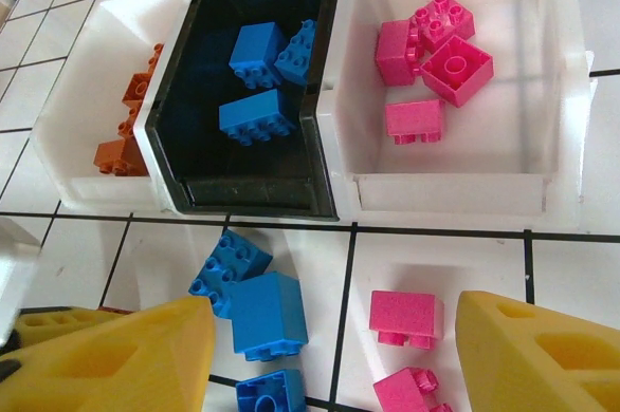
If the studded pink lego seen at [402, 316] were pushed directly away from the blue lego seen at [268, 314], would it move to the right or left in the image? Right
Which way would a fan aimed from the blue lego seen at [268, 314] at the studded pink lego seen at [402, 316] push the air, right or left as seen by the camera? Right
